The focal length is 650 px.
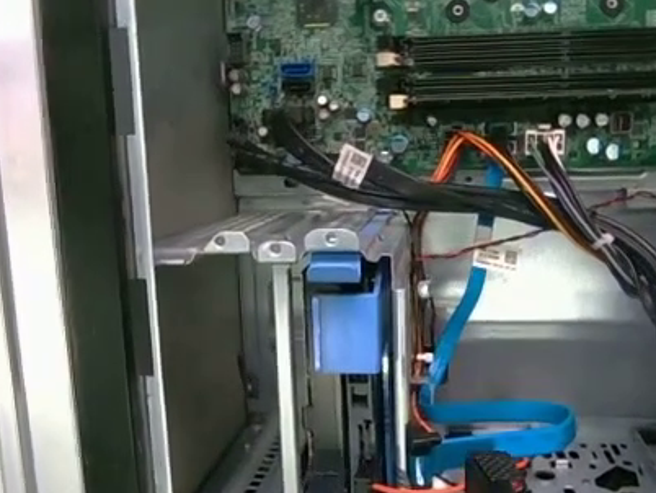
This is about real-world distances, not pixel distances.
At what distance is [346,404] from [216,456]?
12.4 cm

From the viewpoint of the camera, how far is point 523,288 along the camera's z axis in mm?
356

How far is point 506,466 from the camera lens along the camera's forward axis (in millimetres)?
137

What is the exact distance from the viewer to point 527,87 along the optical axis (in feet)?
1.023

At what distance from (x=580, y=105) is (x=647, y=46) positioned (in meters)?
0.041

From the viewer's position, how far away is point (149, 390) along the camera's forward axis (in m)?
0.215

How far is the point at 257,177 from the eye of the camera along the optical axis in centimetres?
35.8

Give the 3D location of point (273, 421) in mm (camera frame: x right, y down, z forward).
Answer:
(-30, 96, 359)

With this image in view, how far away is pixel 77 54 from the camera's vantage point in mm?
193

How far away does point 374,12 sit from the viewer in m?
0.327

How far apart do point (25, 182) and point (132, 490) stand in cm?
24.9

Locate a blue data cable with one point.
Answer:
(513, 441)

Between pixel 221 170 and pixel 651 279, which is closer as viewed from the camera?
pixel 651 279

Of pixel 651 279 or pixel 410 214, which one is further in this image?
pixel 410 214

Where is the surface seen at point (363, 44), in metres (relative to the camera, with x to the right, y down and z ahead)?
(0.018, -0.104, 0.330)

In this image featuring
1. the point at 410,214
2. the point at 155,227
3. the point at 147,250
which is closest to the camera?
the point at 147,250

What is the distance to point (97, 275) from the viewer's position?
0.203 m

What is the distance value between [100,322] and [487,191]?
0.169 metres
